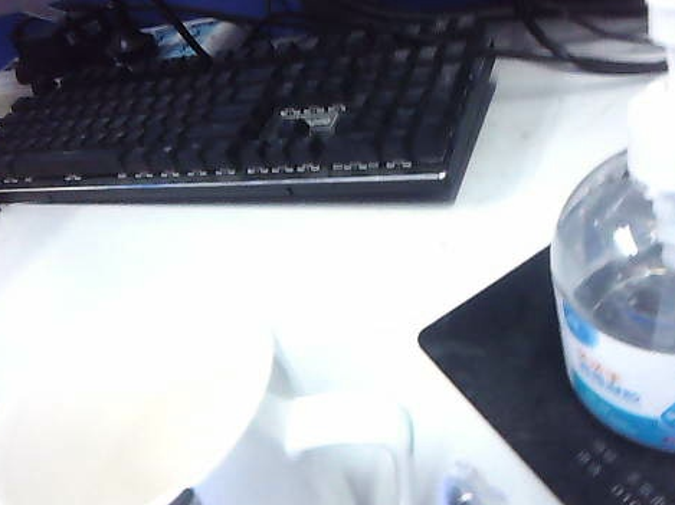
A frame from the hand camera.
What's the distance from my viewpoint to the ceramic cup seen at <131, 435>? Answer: 21.6cm
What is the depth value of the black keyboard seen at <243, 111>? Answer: 45.3cm
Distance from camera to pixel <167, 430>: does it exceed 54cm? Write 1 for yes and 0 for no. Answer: 0
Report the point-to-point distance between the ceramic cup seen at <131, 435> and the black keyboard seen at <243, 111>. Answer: 28.3cm
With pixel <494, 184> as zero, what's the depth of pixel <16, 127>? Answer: 19.0cm
